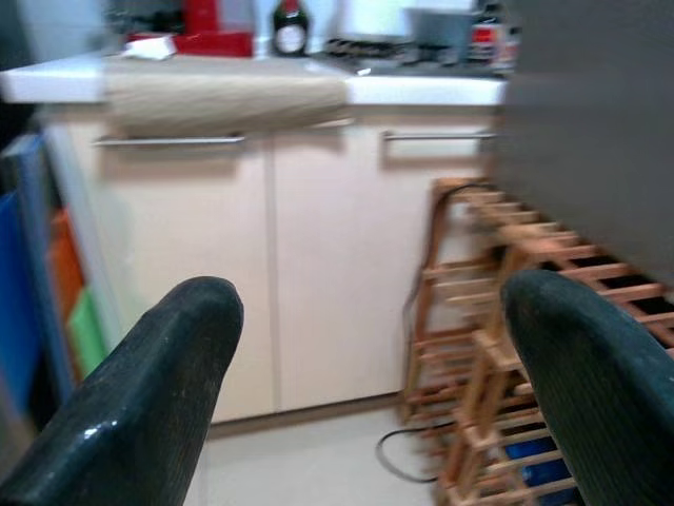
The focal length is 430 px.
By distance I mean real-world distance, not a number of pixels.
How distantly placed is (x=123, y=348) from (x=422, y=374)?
3.059 feet

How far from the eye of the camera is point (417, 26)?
925 millimetres

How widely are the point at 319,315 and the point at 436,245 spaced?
261 mm

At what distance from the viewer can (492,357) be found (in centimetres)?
65.0

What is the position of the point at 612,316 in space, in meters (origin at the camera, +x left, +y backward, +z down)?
(-0.046, -0.073, 0.011)

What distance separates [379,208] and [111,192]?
425 millimetres

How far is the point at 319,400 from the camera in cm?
94.0

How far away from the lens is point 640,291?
1.593ft

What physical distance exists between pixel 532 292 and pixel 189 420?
7.0 cm

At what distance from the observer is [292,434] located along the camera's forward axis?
0.962 metres

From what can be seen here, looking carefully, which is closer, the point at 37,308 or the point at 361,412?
the point at 37,308

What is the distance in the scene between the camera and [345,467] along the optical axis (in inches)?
35.98

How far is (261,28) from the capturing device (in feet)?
3.228

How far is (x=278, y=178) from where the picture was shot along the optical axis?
0.679 meters

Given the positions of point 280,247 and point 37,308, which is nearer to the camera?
point 37,308

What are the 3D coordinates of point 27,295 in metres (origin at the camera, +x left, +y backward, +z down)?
(0.416, -0.559, 0.055)

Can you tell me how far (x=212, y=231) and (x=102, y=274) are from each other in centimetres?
17.8

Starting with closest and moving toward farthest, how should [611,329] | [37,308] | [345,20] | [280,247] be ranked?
[611,329]
[37,308]
[280,247]
[345,20]

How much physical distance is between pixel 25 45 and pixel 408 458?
1.178 meters

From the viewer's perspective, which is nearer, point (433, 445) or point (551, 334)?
point (551, 334)

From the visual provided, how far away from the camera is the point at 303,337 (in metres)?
0.845

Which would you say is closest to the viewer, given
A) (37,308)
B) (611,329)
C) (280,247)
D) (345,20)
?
(611,329)

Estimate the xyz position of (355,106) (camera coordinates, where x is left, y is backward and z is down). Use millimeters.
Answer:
(-19, -663, -227)
